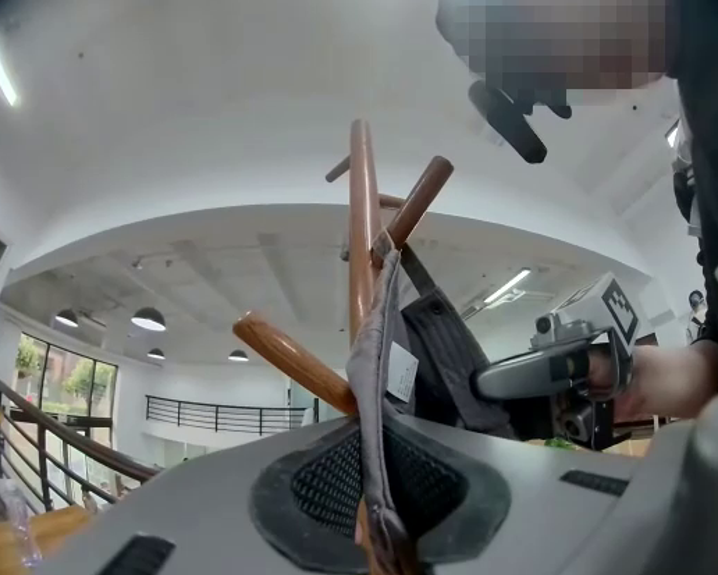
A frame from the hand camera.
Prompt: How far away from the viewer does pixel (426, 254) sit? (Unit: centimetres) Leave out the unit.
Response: 325.6

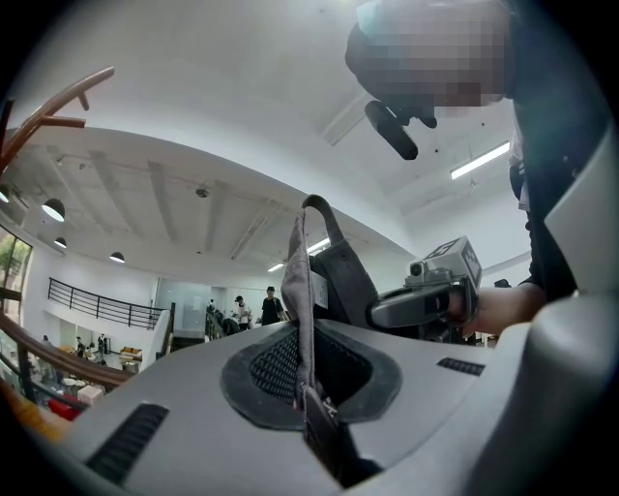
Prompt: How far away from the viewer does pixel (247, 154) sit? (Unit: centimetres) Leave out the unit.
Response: 93.6

